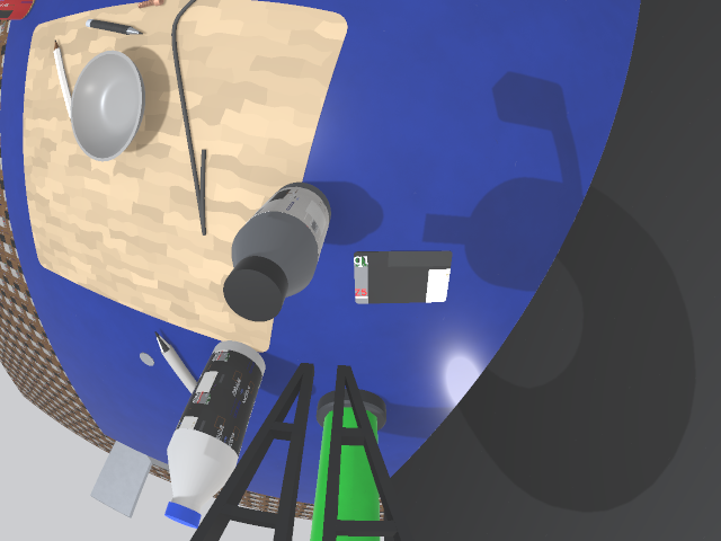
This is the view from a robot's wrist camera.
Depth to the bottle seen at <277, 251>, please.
The depth of the bottle seen at <277, 251> is 14.7 centimeters.

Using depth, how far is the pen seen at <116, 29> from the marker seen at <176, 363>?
The Euclidean distance from the pen seen at <116, 29> to the marker seen at <176, 363> measures 37.3 centimeters.

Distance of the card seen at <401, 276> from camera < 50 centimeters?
Yes.

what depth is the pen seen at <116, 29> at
From the look of it, the pen seen at <116, 29> is 14.2 centimeters from the camera.

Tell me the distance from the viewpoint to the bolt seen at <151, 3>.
The depth of the bolt seen at <151, 3> is 13.7 centimeters.

